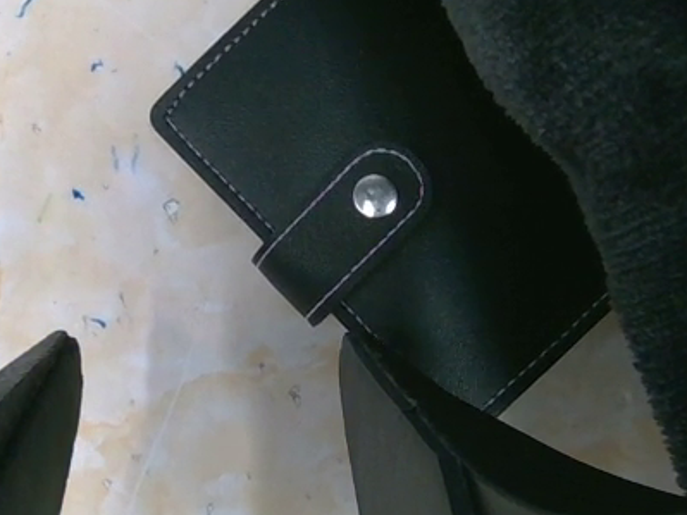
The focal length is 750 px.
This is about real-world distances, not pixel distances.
Measured point to point, pixel (178,105) and pixel (643,438) are 134 millimeters apart.
The distance from the camera to pixel (400,14) is 173 millimeters.
Pixel (178,105) has a depth from the camera of 172 millimeters.
Pixel (226,322) has a depth from the camera of 187 millimeters.
